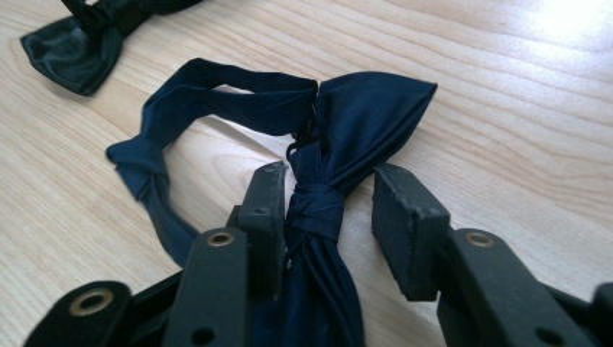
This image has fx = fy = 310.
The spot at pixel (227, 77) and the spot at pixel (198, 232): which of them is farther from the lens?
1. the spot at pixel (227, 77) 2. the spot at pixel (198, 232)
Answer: 1. the spot at pixel (227, 77)
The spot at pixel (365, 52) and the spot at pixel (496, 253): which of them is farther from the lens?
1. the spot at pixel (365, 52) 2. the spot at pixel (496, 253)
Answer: 1. the spot at pixel (365, 52)
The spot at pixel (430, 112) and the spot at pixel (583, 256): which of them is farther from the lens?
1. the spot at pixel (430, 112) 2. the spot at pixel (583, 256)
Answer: 1. the spot at pixel (430, 112)
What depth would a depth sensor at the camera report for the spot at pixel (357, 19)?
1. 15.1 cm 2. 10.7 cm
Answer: 1. 15.1 cm
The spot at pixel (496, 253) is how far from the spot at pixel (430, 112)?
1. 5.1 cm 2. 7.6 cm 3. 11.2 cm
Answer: 2. 7.6 cm
